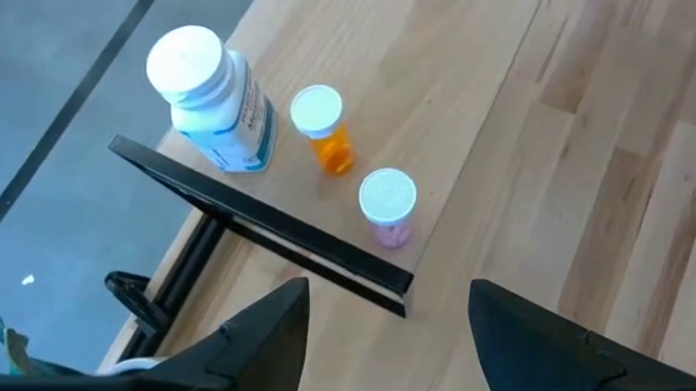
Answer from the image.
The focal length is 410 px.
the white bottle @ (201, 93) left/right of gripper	Left
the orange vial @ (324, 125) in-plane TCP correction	2.8 cm left, then 3.5 cm up
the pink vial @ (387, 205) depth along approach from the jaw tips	8.0 cm
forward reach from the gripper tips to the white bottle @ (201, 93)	10.7 cm
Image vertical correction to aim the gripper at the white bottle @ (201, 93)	Up
